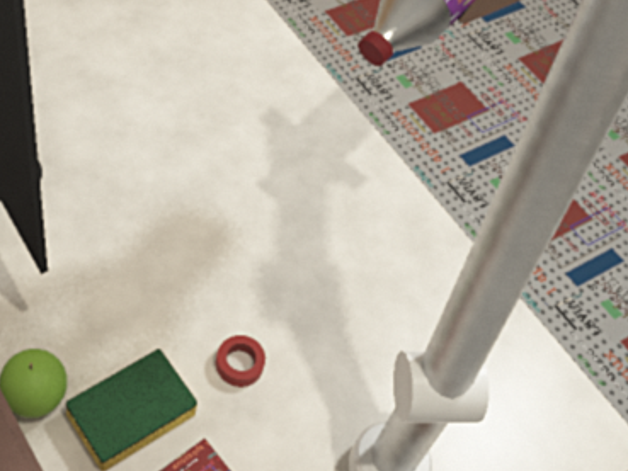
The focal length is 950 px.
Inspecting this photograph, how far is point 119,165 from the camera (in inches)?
45.35

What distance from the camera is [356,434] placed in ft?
3.326

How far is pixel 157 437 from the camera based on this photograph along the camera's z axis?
96.4cm

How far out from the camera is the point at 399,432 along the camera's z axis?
88.6 cm

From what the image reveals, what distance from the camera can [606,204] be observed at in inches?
88.40

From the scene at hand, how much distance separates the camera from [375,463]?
95.7cm

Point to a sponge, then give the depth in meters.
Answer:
(131, 408), 0.949 meters

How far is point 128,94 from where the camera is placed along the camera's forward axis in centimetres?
121.9

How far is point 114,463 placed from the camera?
93.9 cm
